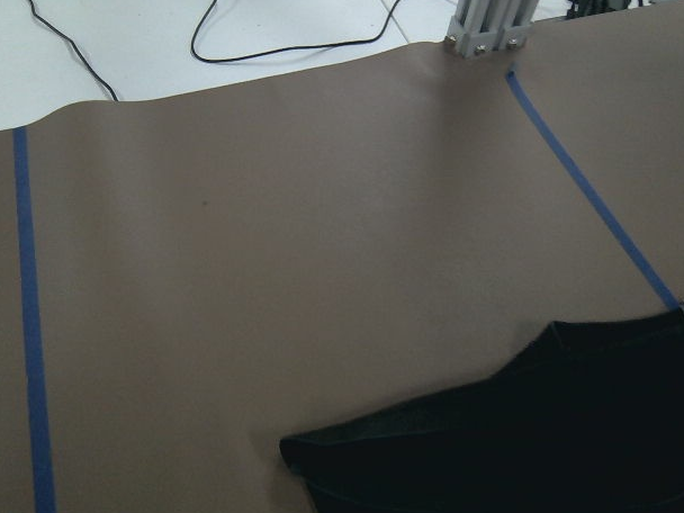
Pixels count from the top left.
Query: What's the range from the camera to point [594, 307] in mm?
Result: 349 millimetres
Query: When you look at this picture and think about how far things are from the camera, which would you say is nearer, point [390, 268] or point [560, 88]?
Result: point [390, 268]
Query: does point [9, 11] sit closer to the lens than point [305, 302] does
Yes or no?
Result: no
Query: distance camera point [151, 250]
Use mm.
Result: 354 millimetres
